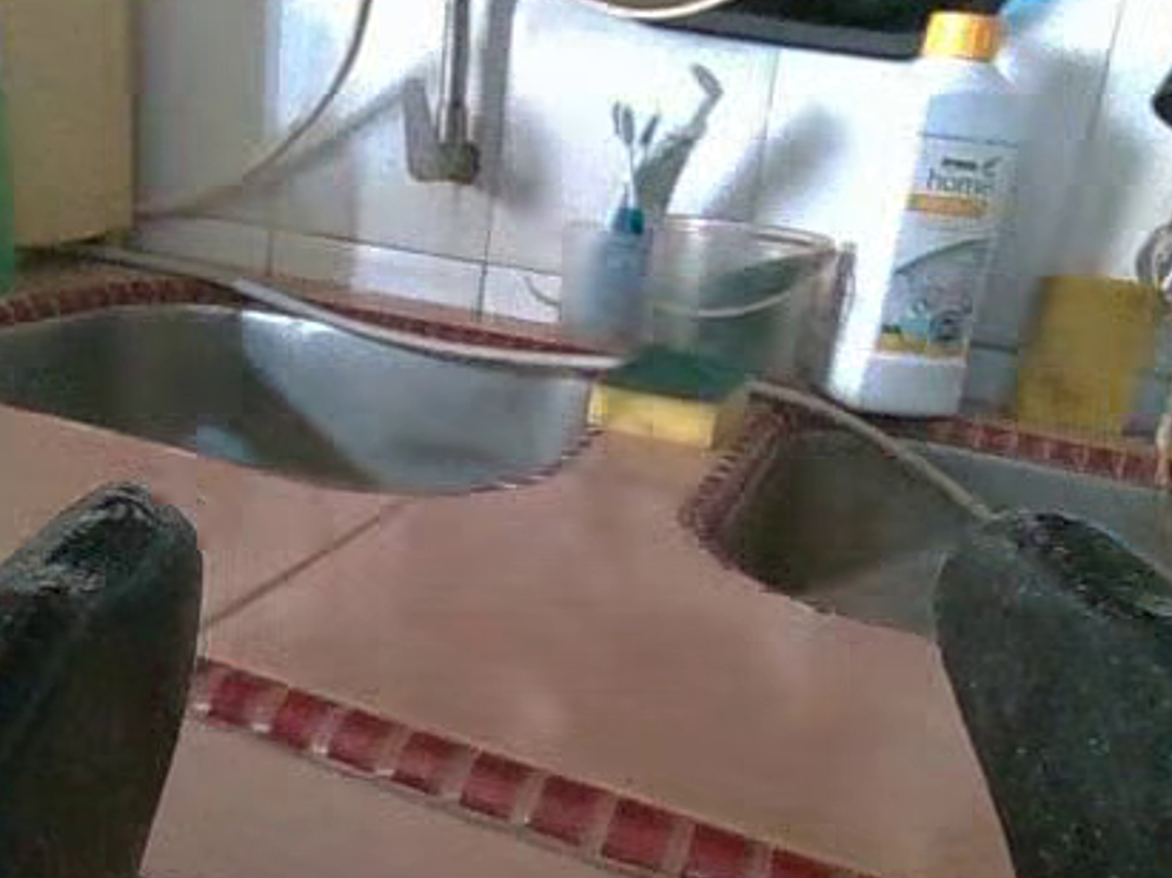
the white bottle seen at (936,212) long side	22.2 cm
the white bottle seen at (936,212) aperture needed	7.3 cm
